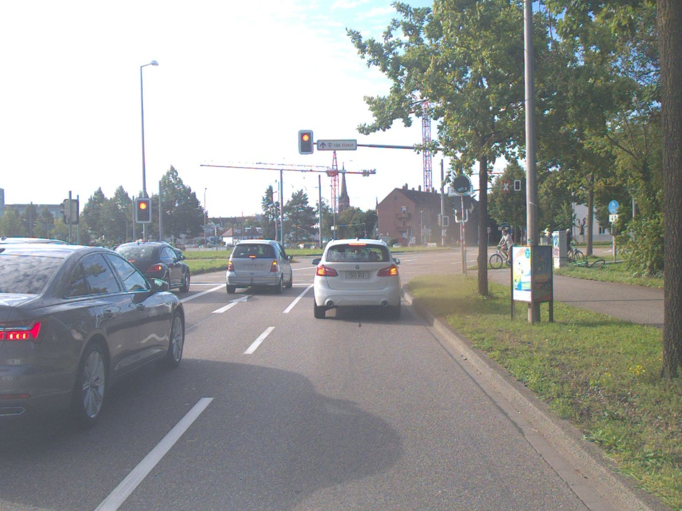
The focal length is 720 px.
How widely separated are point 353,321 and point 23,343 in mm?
9466

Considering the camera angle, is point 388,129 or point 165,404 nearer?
point 165,404

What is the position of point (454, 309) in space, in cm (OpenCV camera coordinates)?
(223, 101, 1411)

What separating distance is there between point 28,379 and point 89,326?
85 centimetres

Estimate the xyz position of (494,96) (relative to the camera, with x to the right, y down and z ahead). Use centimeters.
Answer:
(291, -288, 1364)

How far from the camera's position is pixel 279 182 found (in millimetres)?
45892

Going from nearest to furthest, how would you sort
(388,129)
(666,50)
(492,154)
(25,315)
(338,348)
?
(25,315) < (666,50) < (338,348) < (492,154) < (388,129)

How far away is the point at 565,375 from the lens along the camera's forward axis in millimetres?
7337

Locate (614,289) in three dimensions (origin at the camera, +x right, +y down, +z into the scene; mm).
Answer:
(6751, 804, 17639)

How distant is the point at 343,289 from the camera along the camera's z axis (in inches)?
561

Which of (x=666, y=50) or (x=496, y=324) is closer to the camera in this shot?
(x=666, y=50)

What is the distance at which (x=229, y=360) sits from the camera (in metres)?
9.54

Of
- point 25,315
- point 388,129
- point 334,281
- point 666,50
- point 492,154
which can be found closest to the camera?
point 25,315

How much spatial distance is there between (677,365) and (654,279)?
13.3 metres

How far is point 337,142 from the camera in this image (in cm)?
3179

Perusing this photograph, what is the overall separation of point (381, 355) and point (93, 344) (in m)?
4.55

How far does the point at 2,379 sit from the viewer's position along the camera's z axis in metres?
4.80

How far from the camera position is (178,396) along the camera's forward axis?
7.29 metres

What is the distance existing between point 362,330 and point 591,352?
4.74 m

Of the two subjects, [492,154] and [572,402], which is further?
[492,154]

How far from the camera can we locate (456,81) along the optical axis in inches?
616

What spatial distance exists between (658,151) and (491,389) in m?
13.6

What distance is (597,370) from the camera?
741 centimetres
